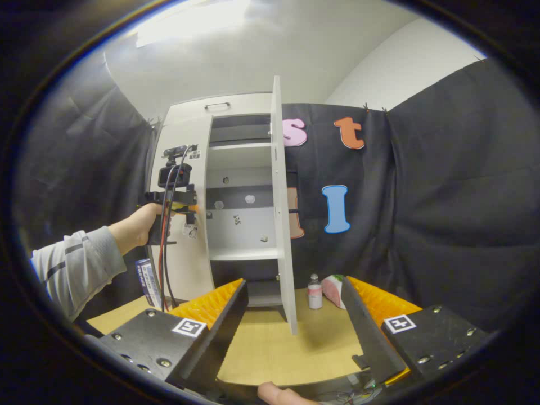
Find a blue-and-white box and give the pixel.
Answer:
[143,282]

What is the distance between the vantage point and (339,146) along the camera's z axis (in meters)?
1.039

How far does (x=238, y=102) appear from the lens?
0.680 m

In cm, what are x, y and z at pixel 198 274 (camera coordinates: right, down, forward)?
(-27.9, 30.3, 59.1)

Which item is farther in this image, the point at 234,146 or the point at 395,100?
the point at 395,100

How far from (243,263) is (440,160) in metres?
1.277

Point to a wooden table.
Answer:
(269, 349)

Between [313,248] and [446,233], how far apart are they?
0.788 meters

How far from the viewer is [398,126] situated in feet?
3.033

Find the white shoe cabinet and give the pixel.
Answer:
[224,109]

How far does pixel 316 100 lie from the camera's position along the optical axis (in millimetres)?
2650

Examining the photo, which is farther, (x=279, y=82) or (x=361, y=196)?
(x=361, y=196)

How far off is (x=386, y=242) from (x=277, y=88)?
1.163 meters

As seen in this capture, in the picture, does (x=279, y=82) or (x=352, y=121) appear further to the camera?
(x=352, y=121)

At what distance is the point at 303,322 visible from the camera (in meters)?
0.585

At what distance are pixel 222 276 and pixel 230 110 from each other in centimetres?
93.1

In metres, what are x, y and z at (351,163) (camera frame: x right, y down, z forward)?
(0.513, -0.287, 1.030)

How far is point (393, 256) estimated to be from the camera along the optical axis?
957 mm

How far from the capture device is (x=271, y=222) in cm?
92.7

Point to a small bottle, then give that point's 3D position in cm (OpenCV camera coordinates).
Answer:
(314, 292), at (19.4, 46.9, 71.2)

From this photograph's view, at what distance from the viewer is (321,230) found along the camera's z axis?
1004mm
